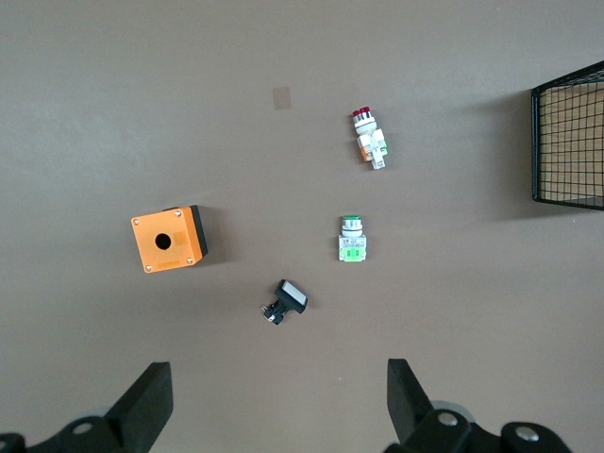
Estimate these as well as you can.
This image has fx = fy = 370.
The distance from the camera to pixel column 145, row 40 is 50 centimetres.
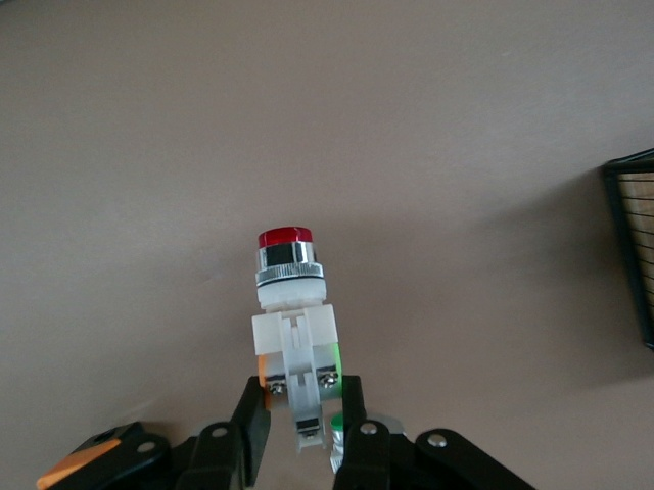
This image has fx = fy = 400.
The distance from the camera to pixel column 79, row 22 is 36 centimetres.
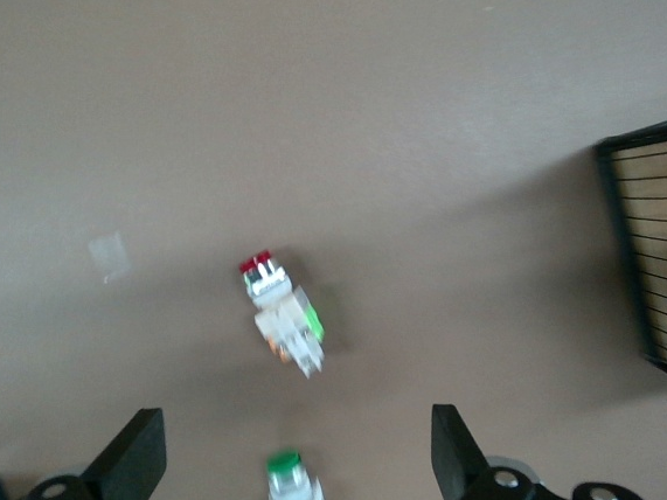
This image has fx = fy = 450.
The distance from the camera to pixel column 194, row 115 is 31 centimetres.
